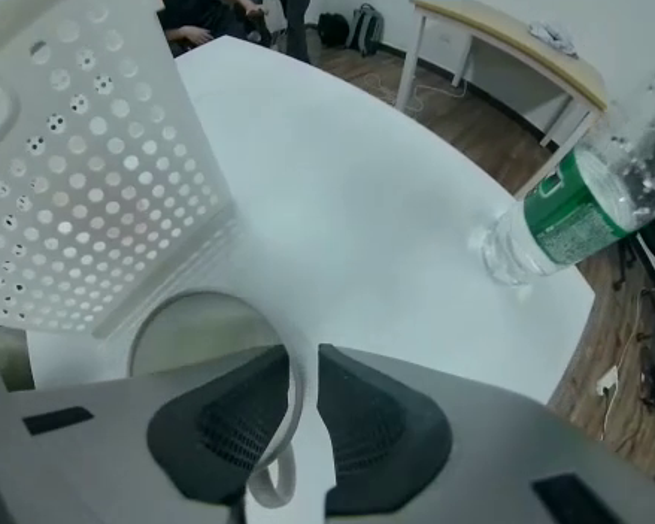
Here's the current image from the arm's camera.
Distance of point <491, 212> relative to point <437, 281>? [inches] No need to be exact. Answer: 4 inches.
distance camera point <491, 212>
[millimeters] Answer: 217 millimeters.
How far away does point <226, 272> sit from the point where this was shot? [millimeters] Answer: 199 millimeters.
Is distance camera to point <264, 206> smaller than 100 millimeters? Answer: No.
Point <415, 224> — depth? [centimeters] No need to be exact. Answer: 21 centimeters.
